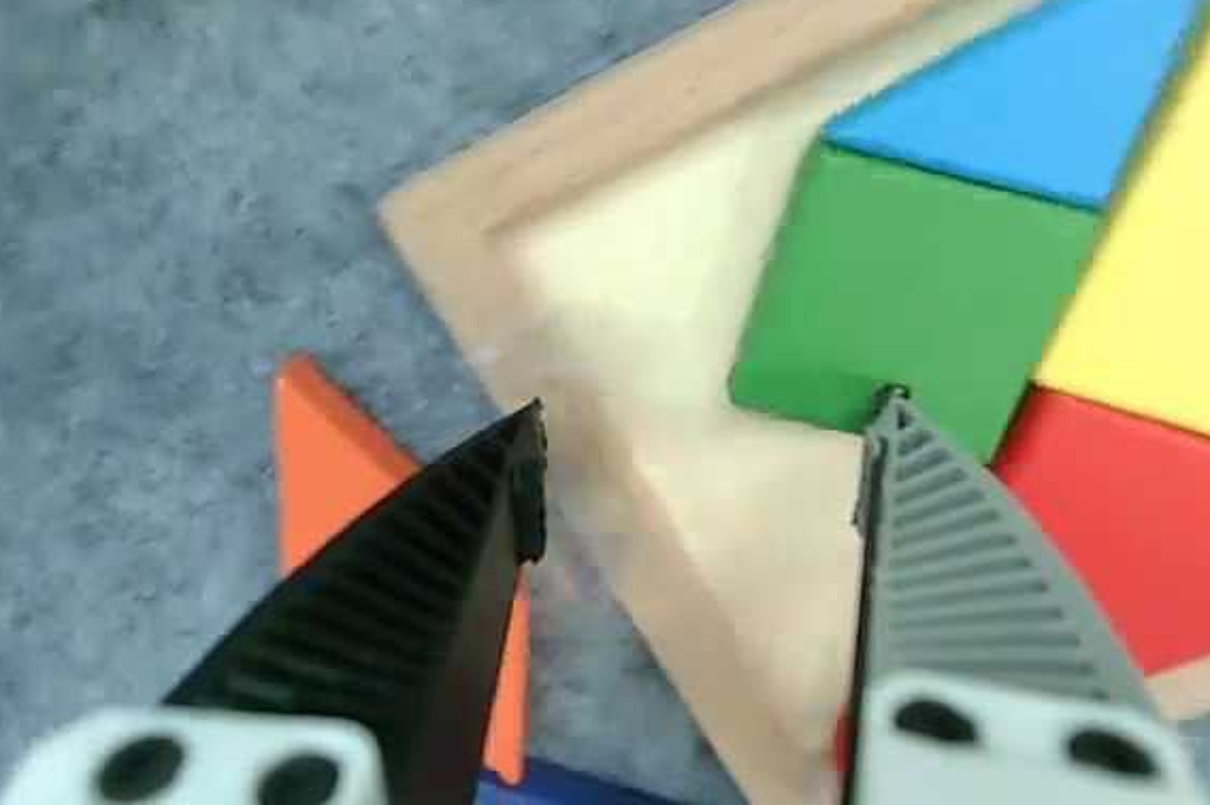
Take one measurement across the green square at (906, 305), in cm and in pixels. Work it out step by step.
Real span ≈ 3.5 cm
Endpoints: (765, 270), (1044, 340)
Span in pixels = √((1044 - 765)² + (340 - 270)²) = 288 px
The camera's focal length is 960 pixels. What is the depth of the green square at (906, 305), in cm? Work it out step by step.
Depth = focal length × real span / span in pixels = 960 × 3.5 / 288 = 11.7 cm
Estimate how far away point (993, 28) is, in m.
0.112
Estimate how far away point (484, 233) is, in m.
0.121
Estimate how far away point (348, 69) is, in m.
0.122
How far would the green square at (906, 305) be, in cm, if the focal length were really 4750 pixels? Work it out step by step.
Depth = focal length × real span / span in pixels = 4750 × 3.5 / 288 = 57.7 cm
